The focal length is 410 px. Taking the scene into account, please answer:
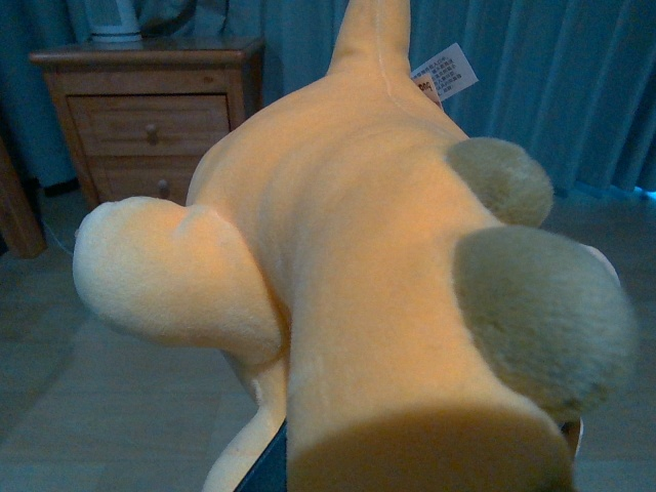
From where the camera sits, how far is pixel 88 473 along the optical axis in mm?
641

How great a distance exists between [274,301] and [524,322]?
70mm

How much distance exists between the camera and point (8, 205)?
97.1 cm

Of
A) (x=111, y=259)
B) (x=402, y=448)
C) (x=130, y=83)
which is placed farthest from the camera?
(x=130, y=83)

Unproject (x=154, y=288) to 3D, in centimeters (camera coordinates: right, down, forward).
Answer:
(-4.7, 1.0, 10.9)

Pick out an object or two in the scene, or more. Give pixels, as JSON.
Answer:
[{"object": "plush toy", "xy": [360, 265]}]

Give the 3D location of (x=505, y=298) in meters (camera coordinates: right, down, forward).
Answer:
(0.028, 0.008, 0.063)

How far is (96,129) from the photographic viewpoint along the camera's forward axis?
3.196ft

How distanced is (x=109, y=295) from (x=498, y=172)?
101 mm

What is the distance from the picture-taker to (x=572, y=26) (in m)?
1.059

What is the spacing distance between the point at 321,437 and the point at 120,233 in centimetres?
8.3

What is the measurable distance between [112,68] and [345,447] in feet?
3.512

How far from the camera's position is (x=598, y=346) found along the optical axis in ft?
0.189

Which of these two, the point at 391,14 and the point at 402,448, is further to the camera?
the point at 391,14

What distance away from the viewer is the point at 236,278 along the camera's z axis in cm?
11.4

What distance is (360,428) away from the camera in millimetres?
62

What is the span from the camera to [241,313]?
11.4 centimetres
